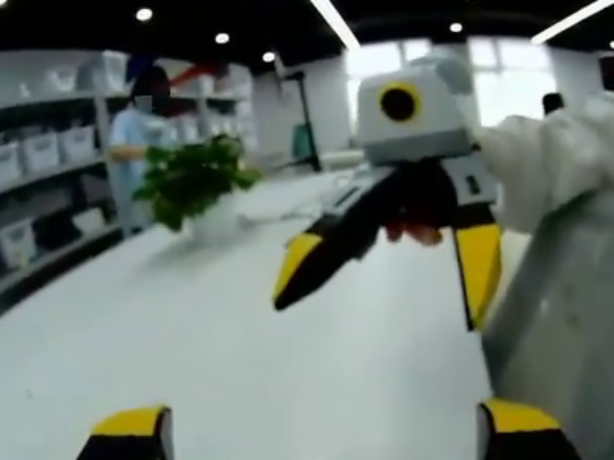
Query: Please tell me the depth of the spot at (595,267) as seen from the camera. Report lengths in m. Answer in JSON.
Result: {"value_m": 0.19}
Query: What's the camera depth reading for the spot at (101,214)? Report lengths in m. Answer in JSON.
Result: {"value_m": 2.27}
Query: Work out how far the spot at (464,12) is from the camera's viewpoint. Report lengths in m. Answer in JSON.
Result: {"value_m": 3.41}
Query: Would you say the spot at (417,85) is behind the spot at (53,325), depth-wise, from the camera's view? Answer in JSON.
Result: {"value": false}
Query: Find the distance between the spot at (266,141) and the camera. Report lengths in m. Answer in JSON.
Result: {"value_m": 5.10}
Query: Give me the depth of the spot at (75,117). Report lengths in m. Answer in JSON.
Result: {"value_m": 2.10}
